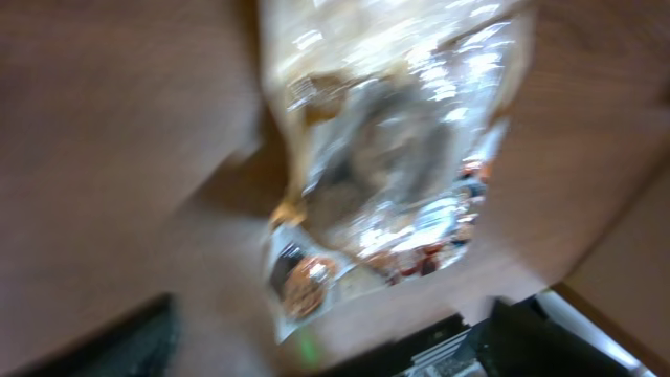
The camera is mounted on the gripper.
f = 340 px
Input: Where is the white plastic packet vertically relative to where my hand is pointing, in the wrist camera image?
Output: Up 5.5 cm
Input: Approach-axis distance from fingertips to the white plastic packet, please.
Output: 8.3 cm
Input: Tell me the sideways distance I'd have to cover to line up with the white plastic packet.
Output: Right 2.6 cm
